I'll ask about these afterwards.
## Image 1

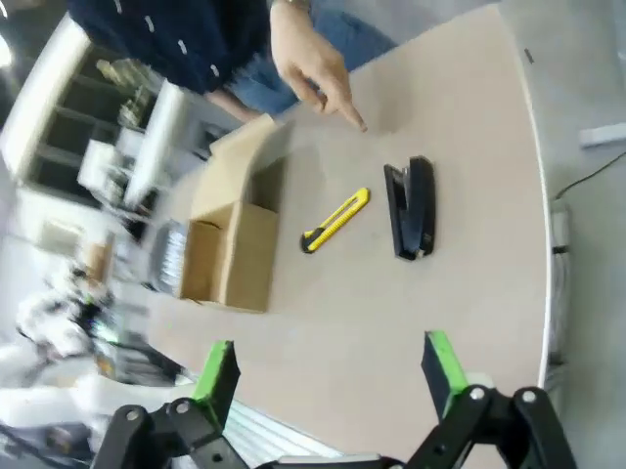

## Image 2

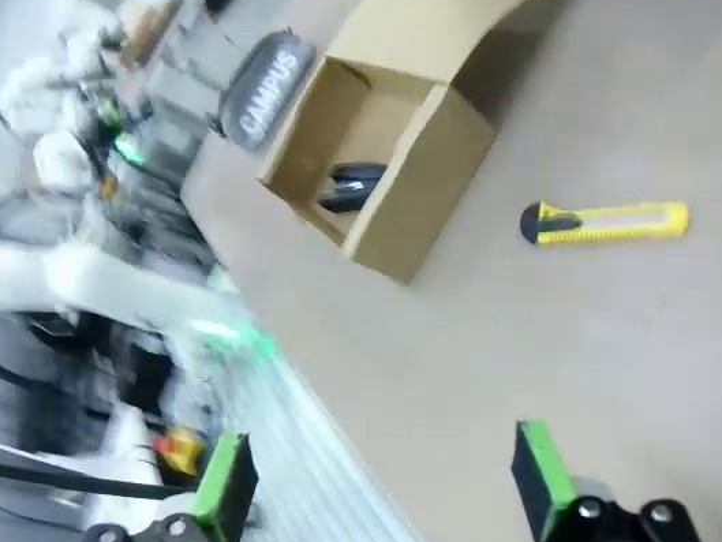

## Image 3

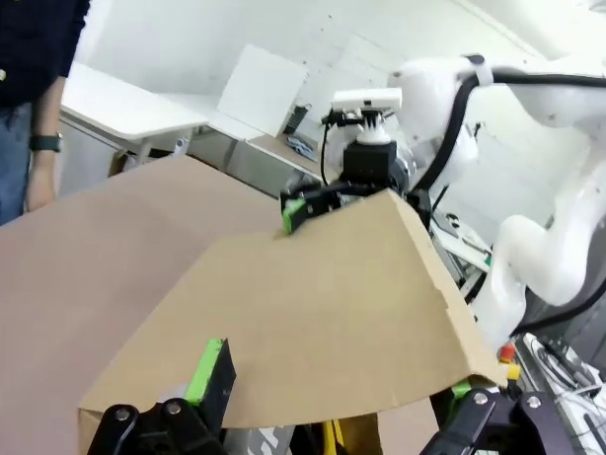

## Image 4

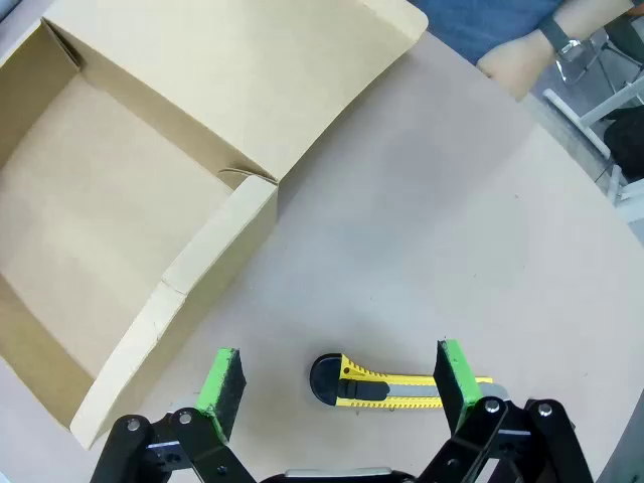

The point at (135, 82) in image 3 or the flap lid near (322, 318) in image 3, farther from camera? The point at (135, 82) in image 3.
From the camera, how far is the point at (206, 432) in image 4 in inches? 3.5 inches.
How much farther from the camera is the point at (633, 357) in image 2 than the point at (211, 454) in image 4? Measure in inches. 9.2 inches.
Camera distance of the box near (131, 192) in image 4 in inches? 9.8 inches.
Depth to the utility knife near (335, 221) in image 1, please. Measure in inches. 20.0 inches.
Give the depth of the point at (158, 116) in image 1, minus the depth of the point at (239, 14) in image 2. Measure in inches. -70.5 inches.
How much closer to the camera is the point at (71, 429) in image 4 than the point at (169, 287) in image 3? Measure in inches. 9.4 inches.
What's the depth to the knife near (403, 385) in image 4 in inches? 9.8 inches.
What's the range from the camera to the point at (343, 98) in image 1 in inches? 15.8 inches.
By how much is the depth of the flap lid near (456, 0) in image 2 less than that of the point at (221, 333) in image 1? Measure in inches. 10.1 inches.
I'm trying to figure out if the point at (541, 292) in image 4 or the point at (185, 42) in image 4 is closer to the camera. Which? The point at (185, 42) in image 4.
